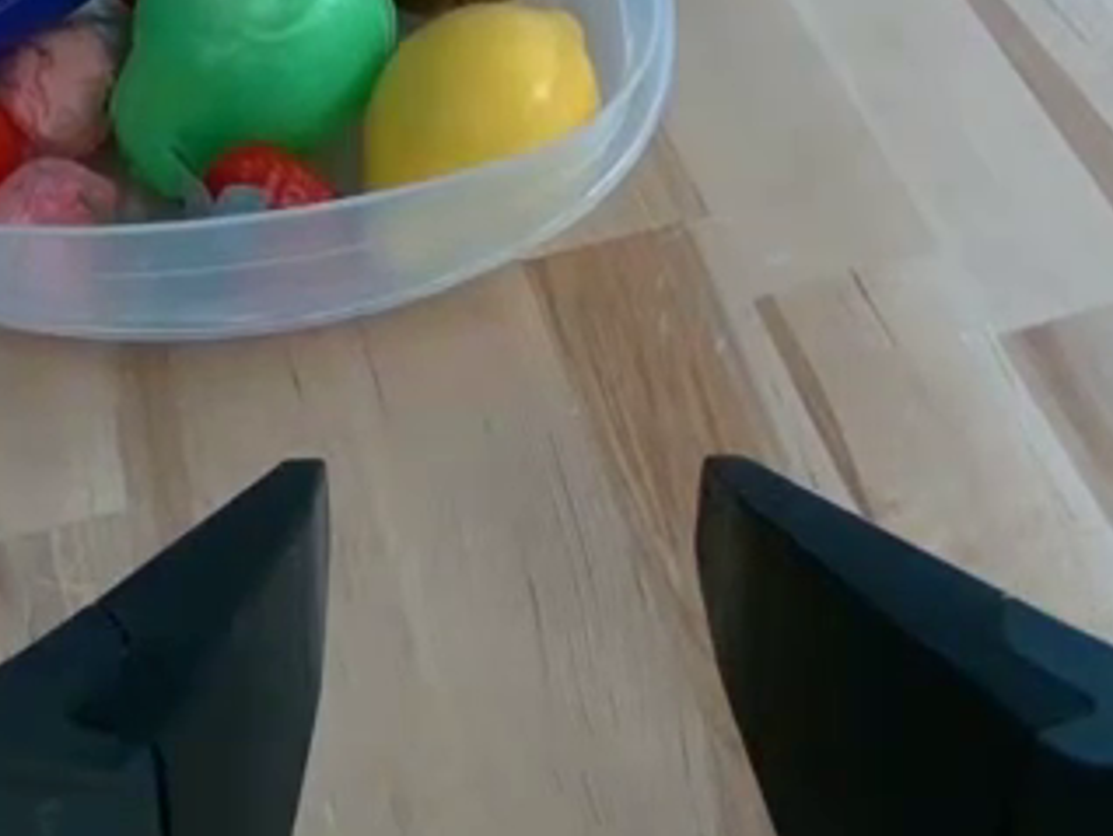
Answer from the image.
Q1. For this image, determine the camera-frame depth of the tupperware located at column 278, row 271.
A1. About 8.1 inches.

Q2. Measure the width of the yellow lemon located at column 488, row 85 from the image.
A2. Looks like 1.1 inches.

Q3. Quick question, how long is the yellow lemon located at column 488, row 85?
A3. Maybe 1.6 inches.

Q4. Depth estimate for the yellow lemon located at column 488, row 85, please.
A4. Around 8.1 inches.

